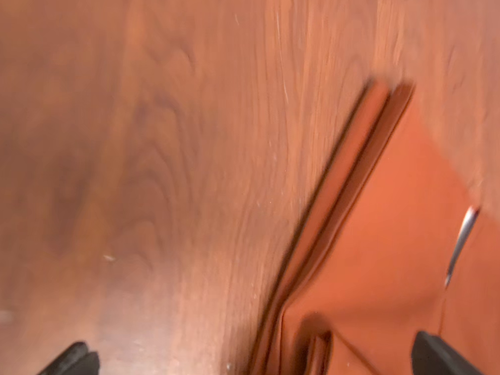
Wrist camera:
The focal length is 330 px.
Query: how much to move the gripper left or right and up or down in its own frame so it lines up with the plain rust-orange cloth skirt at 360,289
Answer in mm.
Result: 69 millimetres to the right and 89 millimetres down
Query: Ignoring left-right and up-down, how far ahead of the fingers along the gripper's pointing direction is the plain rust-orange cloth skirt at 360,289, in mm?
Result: 103 millimetres
